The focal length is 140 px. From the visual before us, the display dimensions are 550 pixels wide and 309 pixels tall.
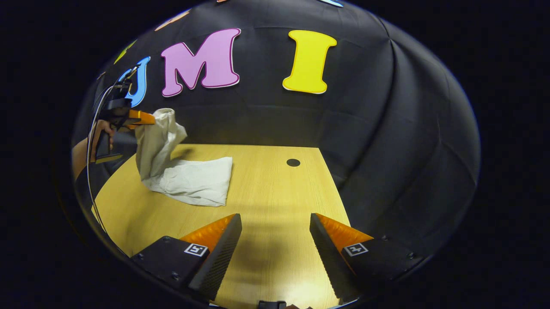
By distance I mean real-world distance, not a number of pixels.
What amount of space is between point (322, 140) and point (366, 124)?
250 millimetres

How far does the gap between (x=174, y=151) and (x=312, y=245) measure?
2.556ft

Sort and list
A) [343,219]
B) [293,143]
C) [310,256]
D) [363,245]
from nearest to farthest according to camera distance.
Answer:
[363,245] < [310,256] < [343,219] < [293,143]

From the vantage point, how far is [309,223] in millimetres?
326

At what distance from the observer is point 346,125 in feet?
1.865

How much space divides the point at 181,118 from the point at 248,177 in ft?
1.541

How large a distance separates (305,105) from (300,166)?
28.7 centimetres

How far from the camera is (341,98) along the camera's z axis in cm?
48.3

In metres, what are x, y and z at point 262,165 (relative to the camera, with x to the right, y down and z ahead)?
(-0.052, 0.036, 0.546)

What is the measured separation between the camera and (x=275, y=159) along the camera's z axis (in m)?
0.588

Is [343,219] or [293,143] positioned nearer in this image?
[343,219]

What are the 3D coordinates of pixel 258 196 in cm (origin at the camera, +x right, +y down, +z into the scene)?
(-5.5, 13.6, 41.4)

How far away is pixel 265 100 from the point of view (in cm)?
50.0

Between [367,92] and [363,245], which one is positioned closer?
[363,245]

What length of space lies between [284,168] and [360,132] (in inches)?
16.72

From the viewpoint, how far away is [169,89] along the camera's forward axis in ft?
1.293

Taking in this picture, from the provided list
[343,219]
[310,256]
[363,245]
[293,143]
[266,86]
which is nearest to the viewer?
[363,245]

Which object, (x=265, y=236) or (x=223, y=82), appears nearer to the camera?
(x=265, y=236)

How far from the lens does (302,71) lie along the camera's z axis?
403 mm

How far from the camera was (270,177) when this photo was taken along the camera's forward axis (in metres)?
0.491

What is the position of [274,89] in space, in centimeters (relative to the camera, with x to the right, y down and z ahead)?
(-0.4, -29.4, 46.6)

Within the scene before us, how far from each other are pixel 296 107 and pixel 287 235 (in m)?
0.515

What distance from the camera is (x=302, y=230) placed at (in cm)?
30.9
